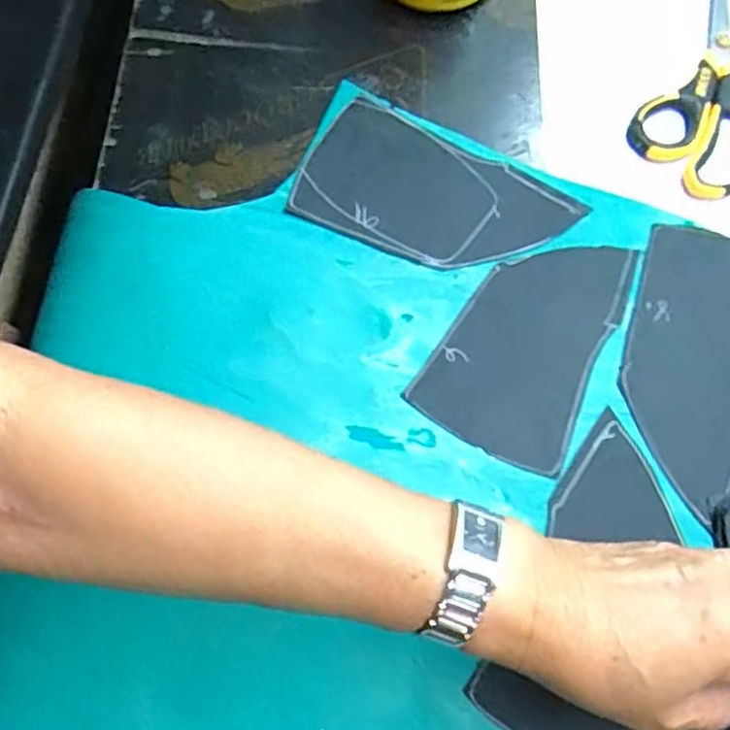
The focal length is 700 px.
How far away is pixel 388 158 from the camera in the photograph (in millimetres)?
446

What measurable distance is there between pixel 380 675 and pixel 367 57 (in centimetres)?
38.5

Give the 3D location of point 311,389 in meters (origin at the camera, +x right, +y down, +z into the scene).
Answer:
(-0.031, 0.014, 0.400)

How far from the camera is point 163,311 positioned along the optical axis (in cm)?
40.7

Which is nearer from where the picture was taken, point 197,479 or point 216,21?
point 197,479

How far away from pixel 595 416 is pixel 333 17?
324 millimetres

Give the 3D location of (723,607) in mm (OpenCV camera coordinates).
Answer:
(135, 91, 263)

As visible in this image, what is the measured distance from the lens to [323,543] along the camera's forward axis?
251 millimetres

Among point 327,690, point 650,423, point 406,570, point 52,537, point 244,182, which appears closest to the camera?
point 52,537

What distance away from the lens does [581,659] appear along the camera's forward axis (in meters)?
0.259

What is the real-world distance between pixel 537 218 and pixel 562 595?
0.797 ft

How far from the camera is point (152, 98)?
1.556ft

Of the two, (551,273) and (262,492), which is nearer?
(262,492)

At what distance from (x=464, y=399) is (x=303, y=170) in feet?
0.587

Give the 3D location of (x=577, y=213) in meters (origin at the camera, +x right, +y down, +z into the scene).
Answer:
(0.130, -0.093, 0.428)

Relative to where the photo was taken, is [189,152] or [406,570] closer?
[406,570]

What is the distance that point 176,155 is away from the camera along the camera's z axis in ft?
1.489

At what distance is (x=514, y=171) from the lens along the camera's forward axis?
44.0cm

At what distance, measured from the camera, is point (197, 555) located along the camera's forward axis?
237 millimetres

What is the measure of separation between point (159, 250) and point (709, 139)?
1.162ft

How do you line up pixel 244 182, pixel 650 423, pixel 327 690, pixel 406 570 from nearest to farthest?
1. pixel 406 570
2. pixel 327 690
3. pixel 650 423
4. pixel 244 182

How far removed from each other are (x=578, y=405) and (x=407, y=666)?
171 millimetres

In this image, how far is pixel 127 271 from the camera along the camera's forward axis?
42.0 centimetres
